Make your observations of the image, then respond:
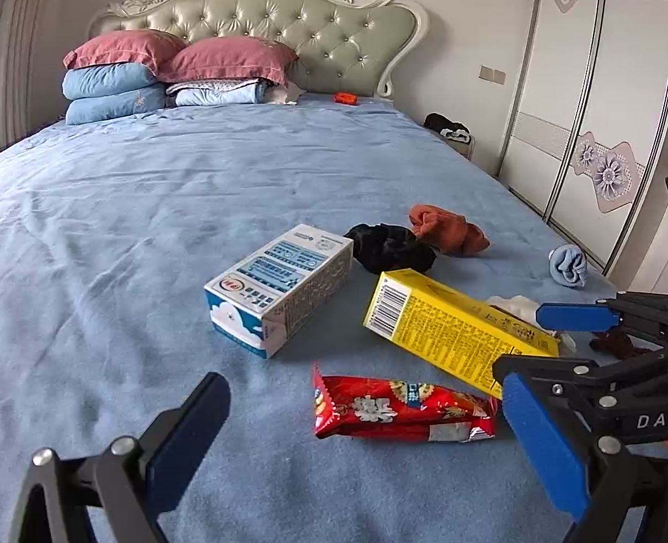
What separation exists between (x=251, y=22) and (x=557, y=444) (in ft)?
6.756

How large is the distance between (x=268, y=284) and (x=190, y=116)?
3.626 ft

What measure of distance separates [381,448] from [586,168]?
1808 millimetres

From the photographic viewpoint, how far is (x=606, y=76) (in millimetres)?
1042

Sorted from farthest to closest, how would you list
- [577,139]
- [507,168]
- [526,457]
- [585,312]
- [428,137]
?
[507,168]
[577,139]
[428,137]
[585,312]
[526,457]

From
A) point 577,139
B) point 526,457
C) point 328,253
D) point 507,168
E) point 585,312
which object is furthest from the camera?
point 507,168

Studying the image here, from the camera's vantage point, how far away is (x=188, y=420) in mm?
83

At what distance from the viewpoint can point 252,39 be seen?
4.159 feet

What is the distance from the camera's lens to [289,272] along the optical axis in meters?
0.221

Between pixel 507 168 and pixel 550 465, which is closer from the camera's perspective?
pixel 550 465

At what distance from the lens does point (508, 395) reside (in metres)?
0.102

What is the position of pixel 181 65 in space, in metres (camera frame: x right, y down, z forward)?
(-0.710, -0.923, 1.205)

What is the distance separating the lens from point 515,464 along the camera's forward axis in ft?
0.467

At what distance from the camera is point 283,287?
207 mm

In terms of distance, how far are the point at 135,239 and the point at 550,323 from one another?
0.389 metres

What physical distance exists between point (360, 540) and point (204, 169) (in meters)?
0.549

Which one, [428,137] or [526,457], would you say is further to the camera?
[428,137]

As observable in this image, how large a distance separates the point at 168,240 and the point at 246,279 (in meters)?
0.163

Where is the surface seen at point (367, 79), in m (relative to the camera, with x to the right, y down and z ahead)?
(0.163, -1.078, 1.668)

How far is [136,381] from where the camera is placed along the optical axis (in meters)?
0.177

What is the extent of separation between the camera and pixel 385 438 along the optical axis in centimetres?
16.1

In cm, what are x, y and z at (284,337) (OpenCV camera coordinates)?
(-3.2, 4.2, 21.2)

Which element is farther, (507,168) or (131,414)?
(507,168)
